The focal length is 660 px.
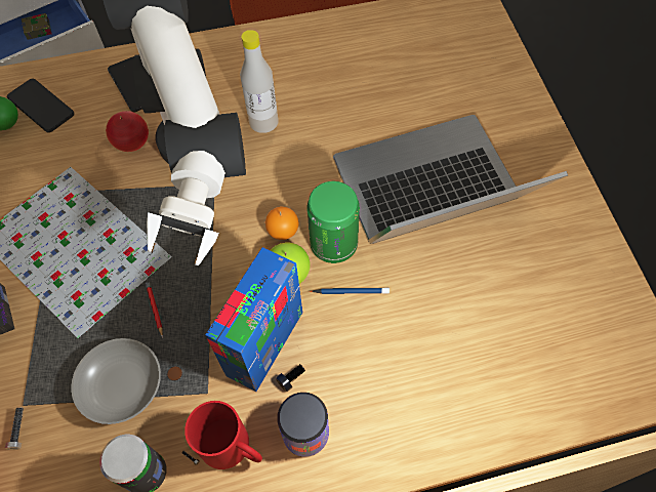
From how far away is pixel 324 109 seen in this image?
1.376 m

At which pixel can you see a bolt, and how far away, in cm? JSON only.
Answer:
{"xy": [15, 431], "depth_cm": 105.9}

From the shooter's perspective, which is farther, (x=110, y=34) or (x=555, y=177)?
(x=110, y=34)

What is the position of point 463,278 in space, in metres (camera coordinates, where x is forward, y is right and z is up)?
(1.186, 0.245, -0.058)

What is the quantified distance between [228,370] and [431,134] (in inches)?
24.31

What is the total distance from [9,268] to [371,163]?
690 millimetres

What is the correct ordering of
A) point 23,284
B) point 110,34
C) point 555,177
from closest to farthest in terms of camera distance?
point 555,177, point 23,284, point 110,34

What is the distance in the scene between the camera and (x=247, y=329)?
3.089 ft

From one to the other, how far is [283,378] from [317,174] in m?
0.422

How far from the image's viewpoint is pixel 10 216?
1.261 m

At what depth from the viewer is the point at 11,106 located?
1330 mm

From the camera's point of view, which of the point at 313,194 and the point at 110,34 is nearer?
the point at 313,194

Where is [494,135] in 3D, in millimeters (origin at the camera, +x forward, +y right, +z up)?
(1337, 339, 224)

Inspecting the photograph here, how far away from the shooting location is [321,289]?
1.171 metres

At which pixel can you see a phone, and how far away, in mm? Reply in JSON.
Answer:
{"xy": [40, 105], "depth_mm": 1381}

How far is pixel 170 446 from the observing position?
105.7cm

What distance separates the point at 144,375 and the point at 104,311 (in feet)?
0.477

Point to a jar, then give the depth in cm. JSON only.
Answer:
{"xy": [333, 221], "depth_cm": 107.8}

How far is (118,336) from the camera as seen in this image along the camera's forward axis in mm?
1144

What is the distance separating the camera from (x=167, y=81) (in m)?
1.011
